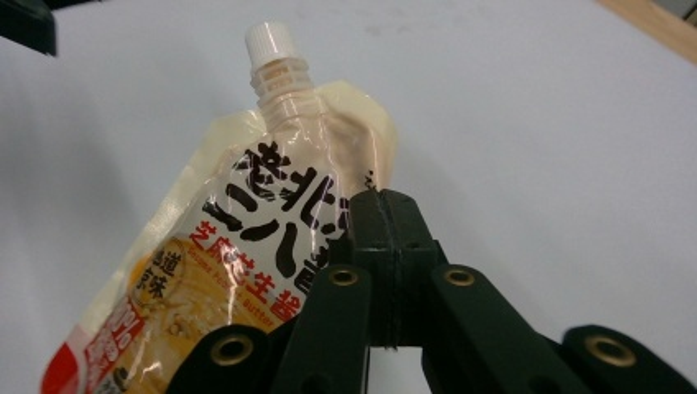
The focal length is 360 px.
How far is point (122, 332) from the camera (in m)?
0.099
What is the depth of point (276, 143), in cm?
10.7
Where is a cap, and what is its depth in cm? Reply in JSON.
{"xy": [272, 38], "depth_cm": 10.5}
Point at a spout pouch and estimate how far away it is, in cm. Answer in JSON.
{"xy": [247, 247], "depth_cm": 9.6}
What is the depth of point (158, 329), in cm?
9.4
